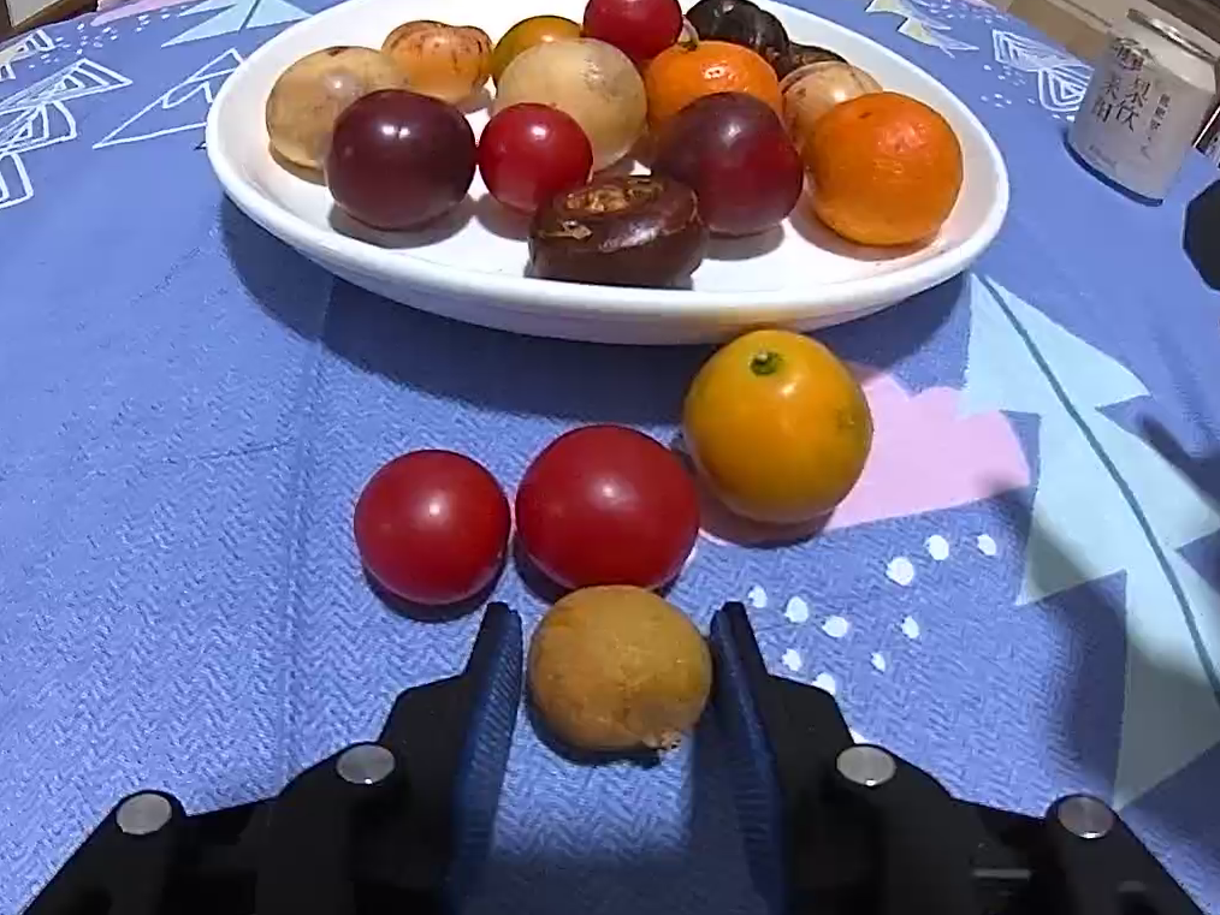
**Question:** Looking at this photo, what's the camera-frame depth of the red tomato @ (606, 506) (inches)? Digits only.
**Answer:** 4.7

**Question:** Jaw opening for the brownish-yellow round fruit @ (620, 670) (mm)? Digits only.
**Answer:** 28

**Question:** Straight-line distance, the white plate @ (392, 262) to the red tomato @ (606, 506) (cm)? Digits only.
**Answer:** 6.3

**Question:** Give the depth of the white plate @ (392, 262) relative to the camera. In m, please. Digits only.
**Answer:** 0.135

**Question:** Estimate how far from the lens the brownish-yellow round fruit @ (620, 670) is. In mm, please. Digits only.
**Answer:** 104

